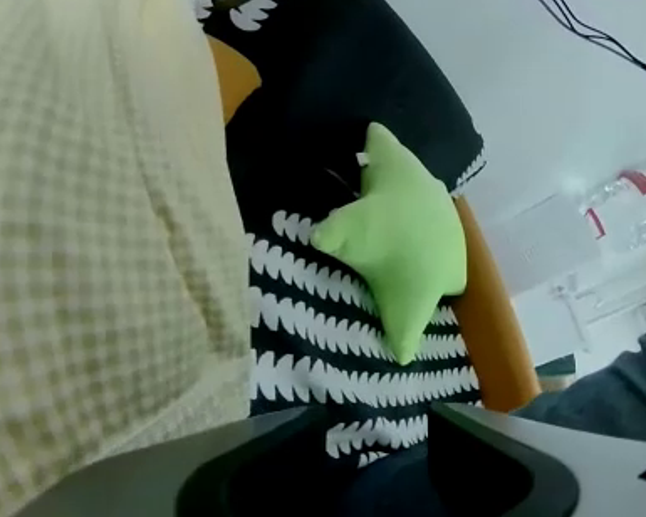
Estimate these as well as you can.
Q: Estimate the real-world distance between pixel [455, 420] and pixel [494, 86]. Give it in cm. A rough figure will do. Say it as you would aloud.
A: sixty-four centimetres
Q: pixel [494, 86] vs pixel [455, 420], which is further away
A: pixel [494, 86]
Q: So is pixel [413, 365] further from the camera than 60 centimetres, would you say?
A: no
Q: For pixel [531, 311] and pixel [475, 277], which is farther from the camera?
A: pixel [531, 311]
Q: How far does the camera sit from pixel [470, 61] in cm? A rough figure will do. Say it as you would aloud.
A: thirty-eight centimetres
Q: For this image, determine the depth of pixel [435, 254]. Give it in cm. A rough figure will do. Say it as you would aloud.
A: thirty-three centimetres
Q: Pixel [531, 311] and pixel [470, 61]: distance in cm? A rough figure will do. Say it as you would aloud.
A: ninety-six centimetres
